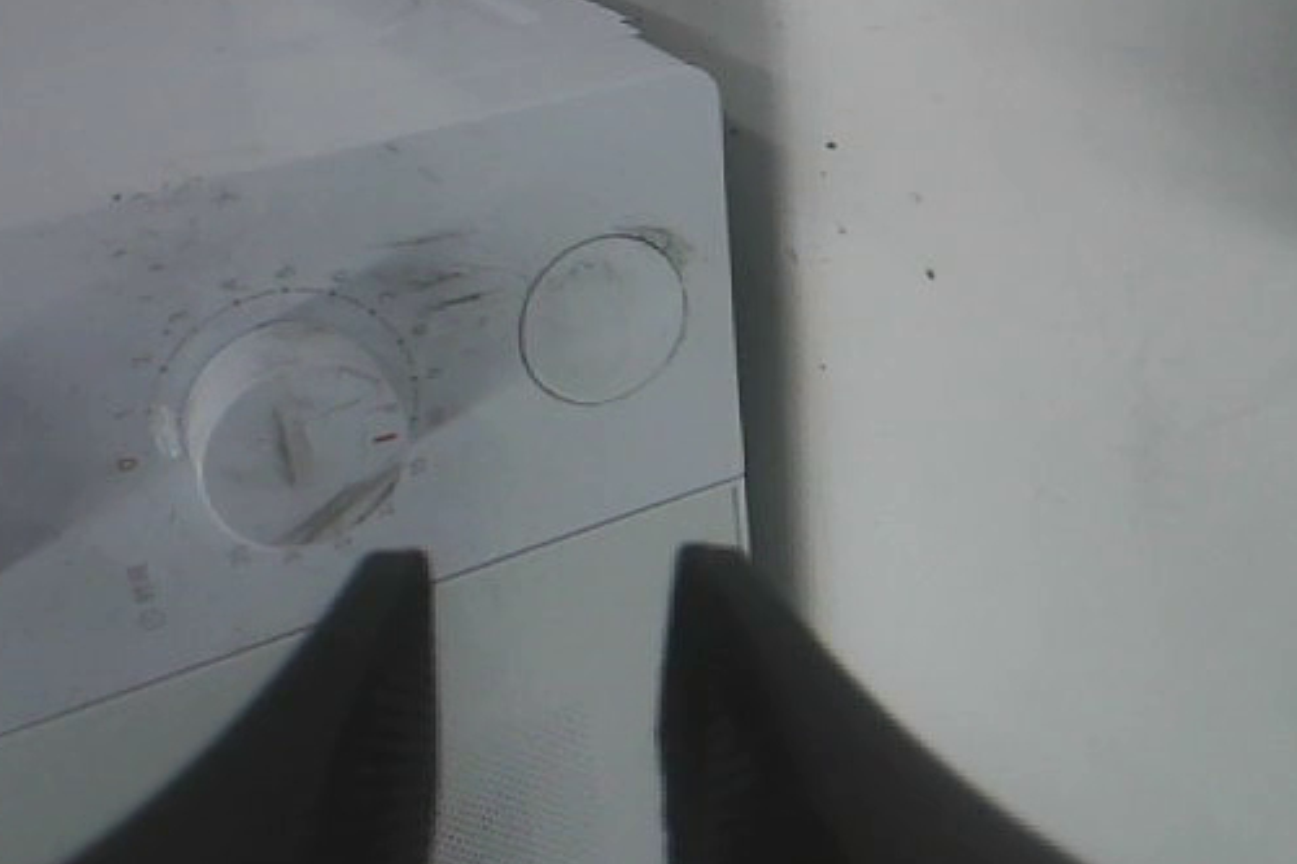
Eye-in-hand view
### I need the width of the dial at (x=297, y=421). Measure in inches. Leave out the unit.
1.4

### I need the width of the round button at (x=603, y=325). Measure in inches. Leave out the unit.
1.4

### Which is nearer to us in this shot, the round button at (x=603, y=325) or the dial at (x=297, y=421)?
dial

